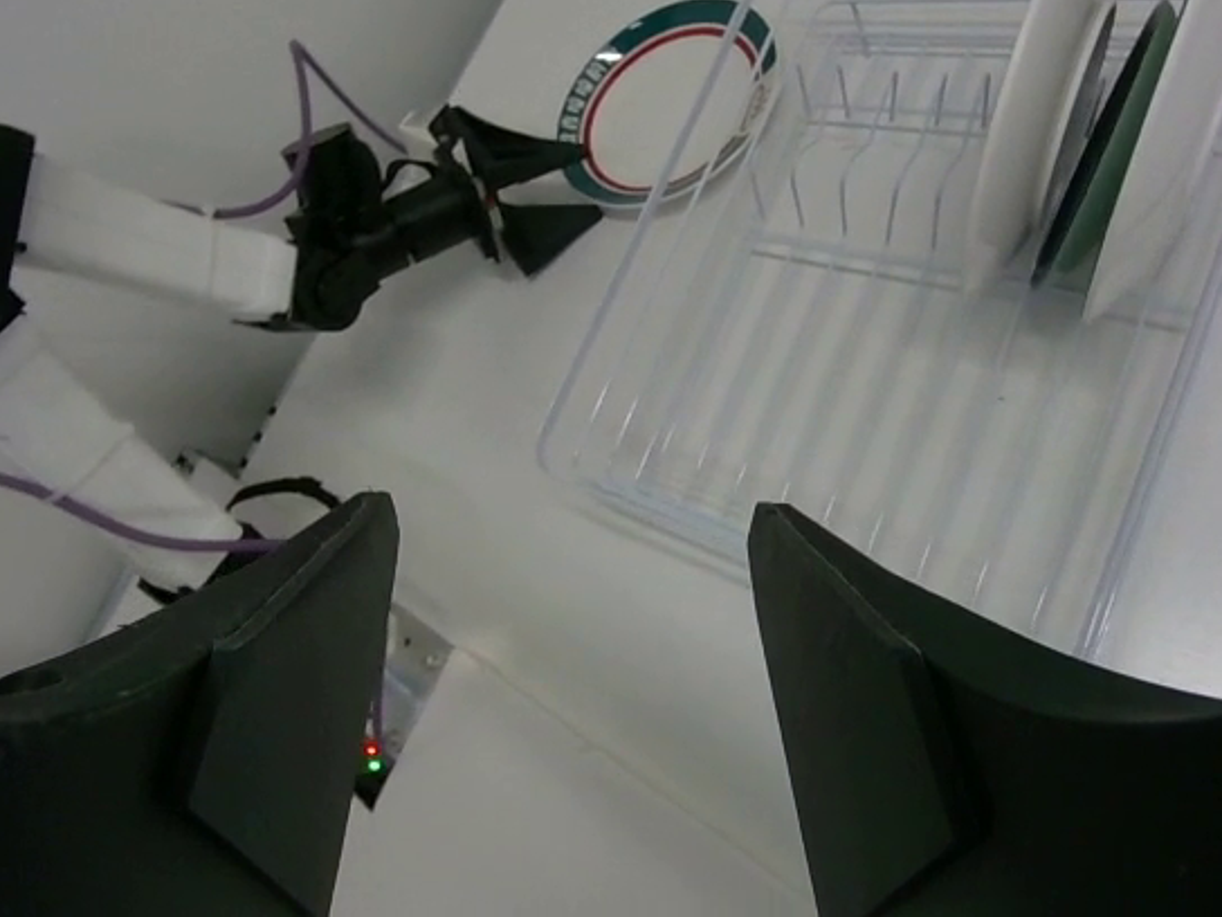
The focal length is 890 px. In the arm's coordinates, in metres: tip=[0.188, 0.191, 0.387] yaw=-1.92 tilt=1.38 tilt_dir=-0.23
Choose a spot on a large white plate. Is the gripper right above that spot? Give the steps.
Large white plate: pixel (1052, 46)
Going straight down, the gripper lands at: (989, 736)
Offset right in the image ≈ 0.111 m
Offset up in the image ≈ 0.244 m
Image right, in the arm's axes = (cos(yaw), sin(yaw)) = (cos(-1.92), sin(-1.92)) = (-0.342, -0.940)
Image up, in the arm's axes = (-sin(yaw), cos(yaw)) = (0.940, -0.342)
Move = offset right × image right + offset up × image up = 0.111 × (-0.342, -0.940) + 0.244 × (0.940, -0.342) = (0.191, -0.188) m
New position = tip + move = (0.188, 0.191) + (0.191, -0.188) = (0.379, 0.003) m
Distance to move = √(0.191² + (-0.188)²) = 0.268 m
Lined up (within 0.02 m)? 0.268 ≥ 0.02, so no
